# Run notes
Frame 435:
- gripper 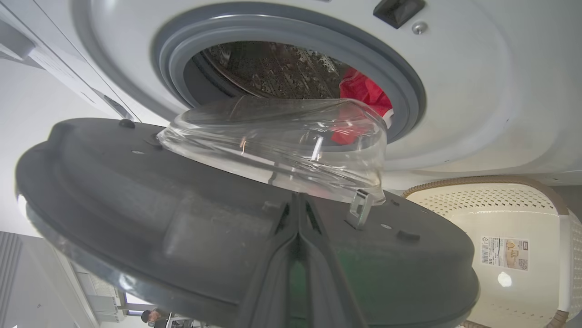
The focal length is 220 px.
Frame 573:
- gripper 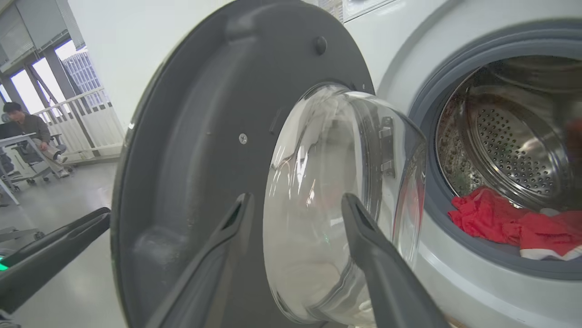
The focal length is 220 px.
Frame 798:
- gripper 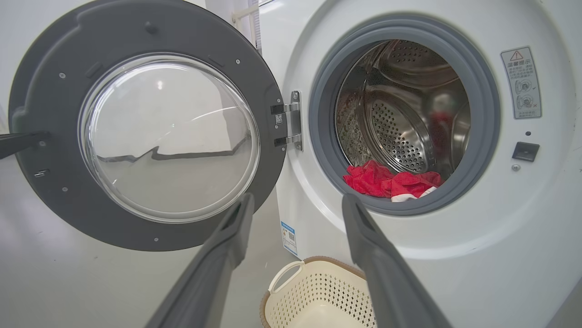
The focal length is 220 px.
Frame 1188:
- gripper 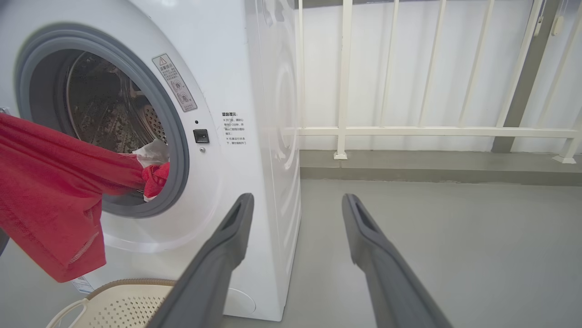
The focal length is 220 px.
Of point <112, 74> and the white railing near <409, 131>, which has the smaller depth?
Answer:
Closer: point <112, 74>
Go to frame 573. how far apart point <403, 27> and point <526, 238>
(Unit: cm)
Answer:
approx 35.1 cm
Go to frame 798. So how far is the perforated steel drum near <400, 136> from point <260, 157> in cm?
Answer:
Straight line: 46.0 cm.
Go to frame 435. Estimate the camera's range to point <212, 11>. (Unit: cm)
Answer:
Maybe 15.7 cm.
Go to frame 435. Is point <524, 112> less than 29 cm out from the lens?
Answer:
Yep
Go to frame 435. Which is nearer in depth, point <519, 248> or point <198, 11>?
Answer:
Point <198, 11>, I think.
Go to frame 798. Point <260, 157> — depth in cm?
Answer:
45.6 cm from the camera.
